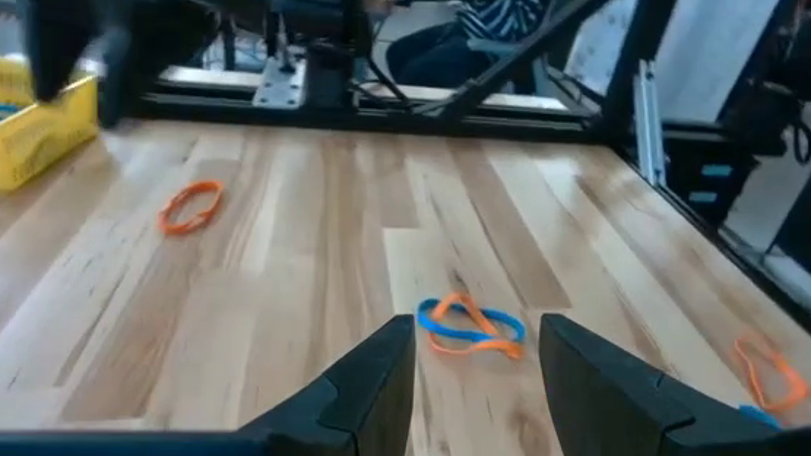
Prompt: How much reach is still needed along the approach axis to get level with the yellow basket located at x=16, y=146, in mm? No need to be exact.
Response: 267 mm

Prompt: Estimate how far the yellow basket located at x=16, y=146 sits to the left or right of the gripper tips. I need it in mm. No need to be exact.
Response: 334 mm to the left

